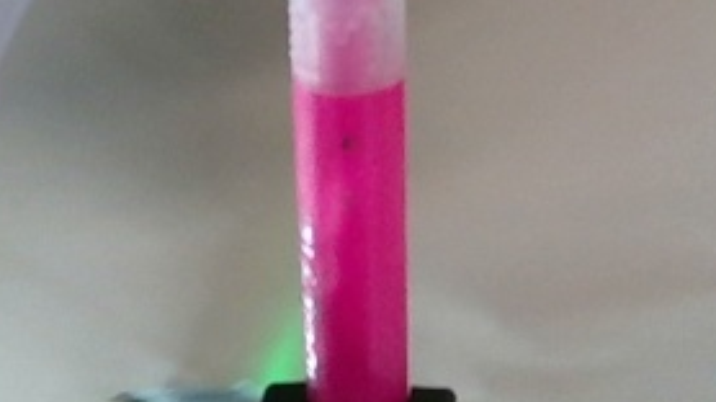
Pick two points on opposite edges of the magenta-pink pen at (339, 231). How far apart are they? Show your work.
Physical size ~ 1.5 cm
Endpoints: (298, 232), (404, 231)
Size in pixels = sqrt((404 - 298)**2 + (232 - 231)**2) = 106 px
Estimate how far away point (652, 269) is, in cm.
58.3
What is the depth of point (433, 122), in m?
0.495
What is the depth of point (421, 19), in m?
0.431
